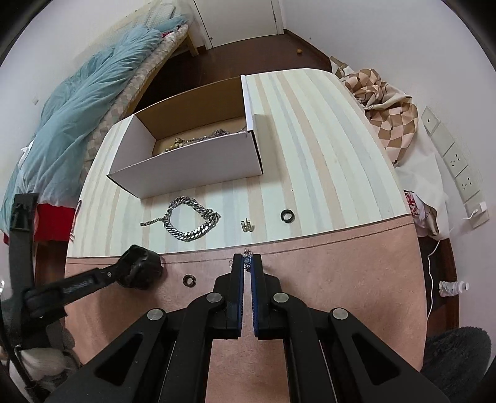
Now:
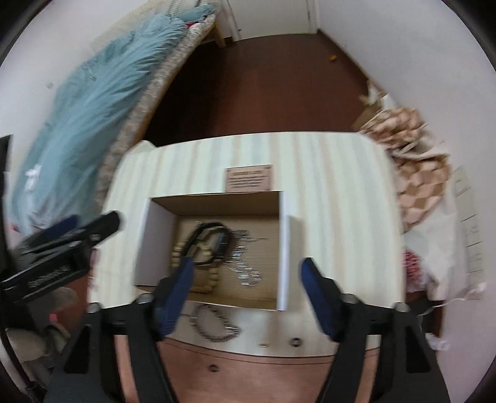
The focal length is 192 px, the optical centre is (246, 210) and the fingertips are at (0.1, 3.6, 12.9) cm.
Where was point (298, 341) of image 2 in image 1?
[289, 214]
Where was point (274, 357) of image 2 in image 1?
[264, 244]
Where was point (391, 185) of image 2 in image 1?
[351, 99]
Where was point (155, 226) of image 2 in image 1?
[134, 134]
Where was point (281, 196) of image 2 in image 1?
[242, 80]
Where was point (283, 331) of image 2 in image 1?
[268, 207]
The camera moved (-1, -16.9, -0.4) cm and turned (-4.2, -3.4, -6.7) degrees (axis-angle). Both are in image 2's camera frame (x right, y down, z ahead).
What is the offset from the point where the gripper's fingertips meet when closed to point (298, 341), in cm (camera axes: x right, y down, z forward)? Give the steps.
Match in image 1: (289, 214)
Lens distortion: too large to triangulate
Estimated depth ≈ 19.5 cm
Right of the camera ≈ 6.6 cm
Down from the camera ≈ 16.6 cm
Offset = (right, down, depth) − fingertips = (6.6, 16.6, 19.5) − (0.1, 3.6, 12.9) = (6.5, 13.0, 6.6) cm
Would the fingertips close on that exact spot? no
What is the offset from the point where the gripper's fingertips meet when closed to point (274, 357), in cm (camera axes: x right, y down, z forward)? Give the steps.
Match in image 1: (264, 244)
Lens distortion: too large to triangulate
Estimated depth ≈ 19.3 cm
Right of the camera ≈ 3.6 cm
Down from the camera ≈ 19.1 cm
Offset = (right, down, depth) − fingertips = (3.6, 19.1, 19.3) − (0.1, 3.6, 12.9) = (3.5, 15.5, 6.4) cm
Would the fingertips close on that exact spot? no
